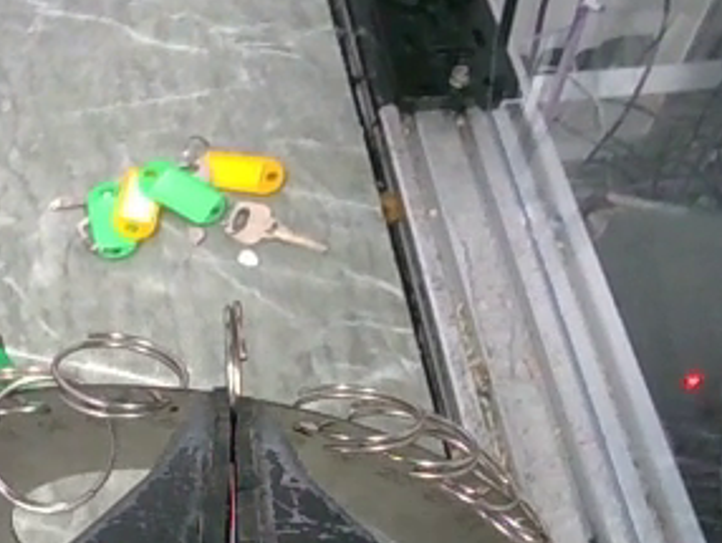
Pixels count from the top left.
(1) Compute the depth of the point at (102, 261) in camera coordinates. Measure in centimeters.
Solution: 48.5 centimeters
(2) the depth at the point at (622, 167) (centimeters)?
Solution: 56.1 centimeters
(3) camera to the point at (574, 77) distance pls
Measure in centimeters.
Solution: 60.4 centimeters
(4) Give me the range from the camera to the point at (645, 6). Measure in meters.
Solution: 0.655 meters
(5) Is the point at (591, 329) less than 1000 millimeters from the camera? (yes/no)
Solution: Yes
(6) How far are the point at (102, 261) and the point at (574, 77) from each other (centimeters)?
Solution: 30.0 centimeters
